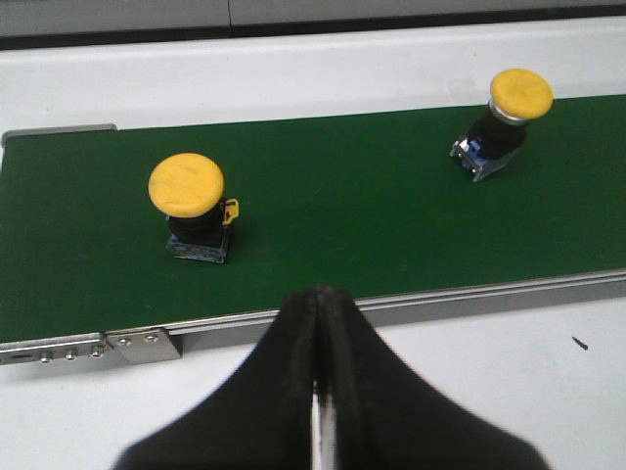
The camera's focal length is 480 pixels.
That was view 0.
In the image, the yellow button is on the left.
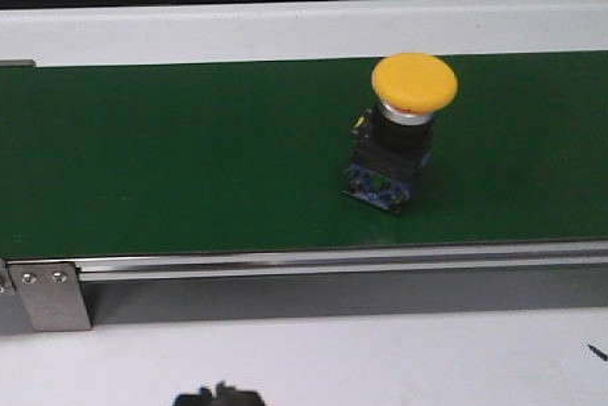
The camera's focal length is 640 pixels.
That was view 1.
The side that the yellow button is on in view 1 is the right.
